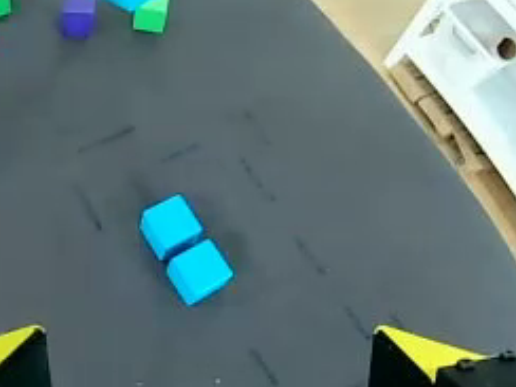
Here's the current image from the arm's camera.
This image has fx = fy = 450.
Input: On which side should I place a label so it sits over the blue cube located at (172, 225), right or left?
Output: left
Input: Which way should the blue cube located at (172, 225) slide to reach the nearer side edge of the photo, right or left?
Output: left
